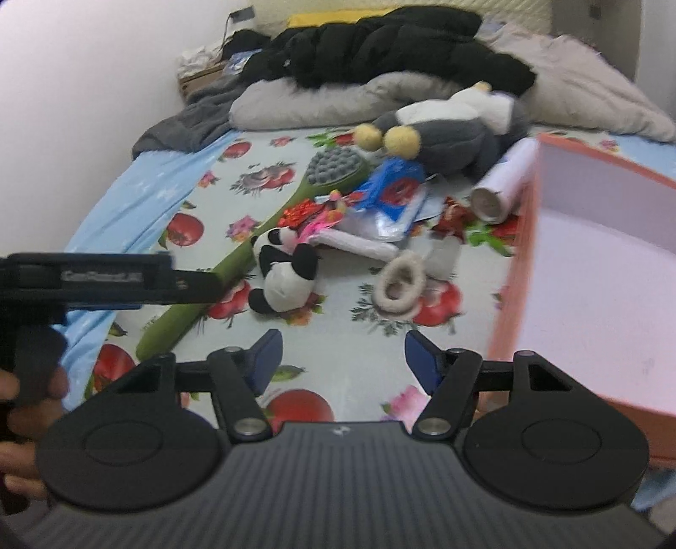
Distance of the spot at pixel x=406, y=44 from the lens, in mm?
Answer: 539 mm
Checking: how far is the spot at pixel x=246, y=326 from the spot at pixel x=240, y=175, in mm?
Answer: 339 mm
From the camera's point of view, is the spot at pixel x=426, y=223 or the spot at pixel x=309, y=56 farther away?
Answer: the spot at pixel x=309, y=56
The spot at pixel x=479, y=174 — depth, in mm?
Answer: 440 mm
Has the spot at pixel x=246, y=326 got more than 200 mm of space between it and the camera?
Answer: yes
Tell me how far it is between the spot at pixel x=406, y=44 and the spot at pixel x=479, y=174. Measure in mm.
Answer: 346 mm
